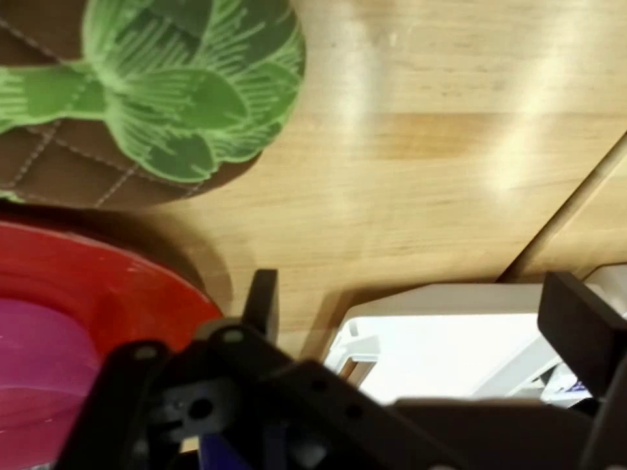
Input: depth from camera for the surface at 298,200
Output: 218 millimetres
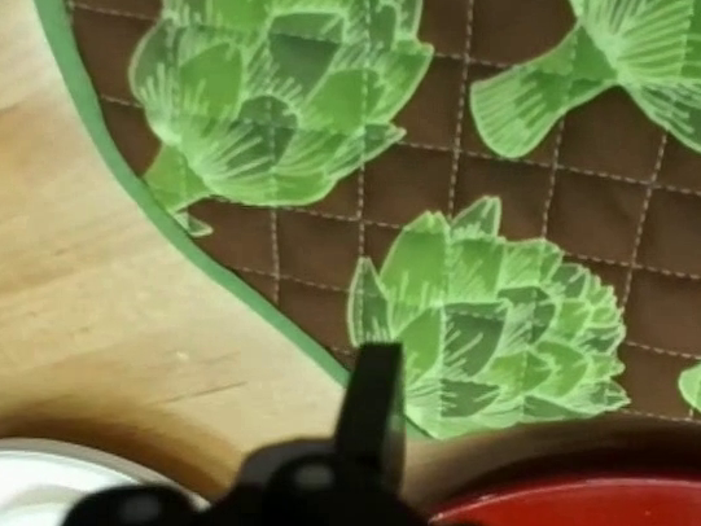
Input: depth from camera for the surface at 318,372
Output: 297 millimetres
